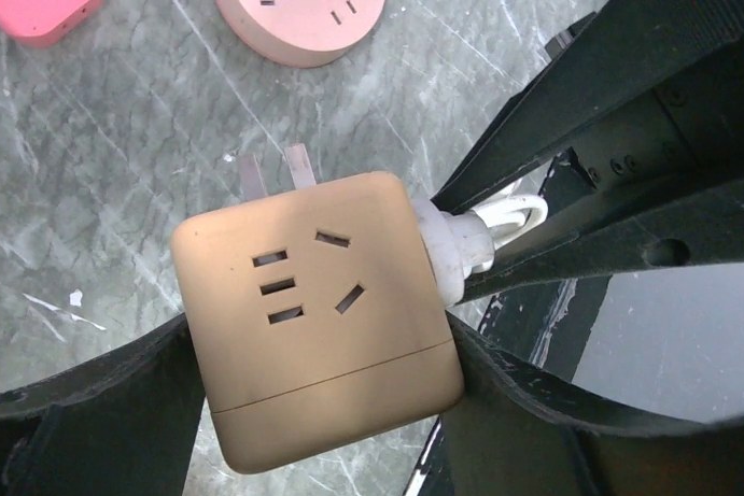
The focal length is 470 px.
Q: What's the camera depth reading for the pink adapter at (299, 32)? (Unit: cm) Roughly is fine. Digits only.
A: 25
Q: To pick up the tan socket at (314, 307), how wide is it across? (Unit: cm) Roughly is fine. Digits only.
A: 5
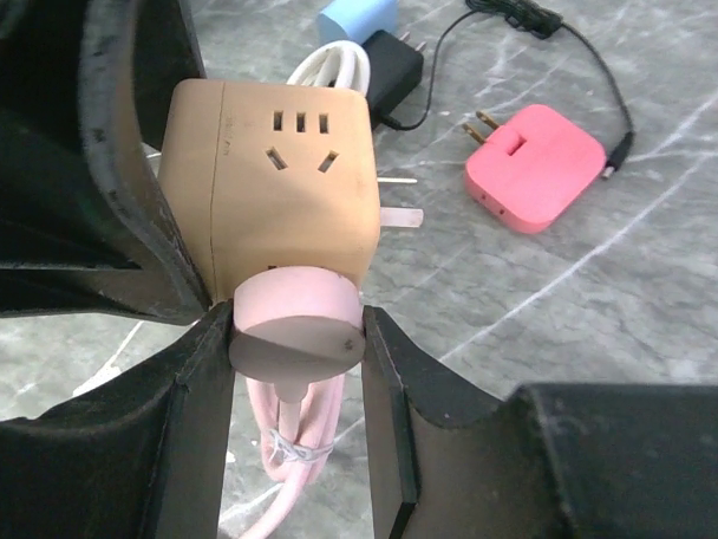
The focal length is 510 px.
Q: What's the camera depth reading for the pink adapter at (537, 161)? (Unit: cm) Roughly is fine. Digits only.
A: 28
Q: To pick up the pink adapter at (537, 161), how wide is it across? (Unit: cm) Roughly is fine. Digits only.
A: 7
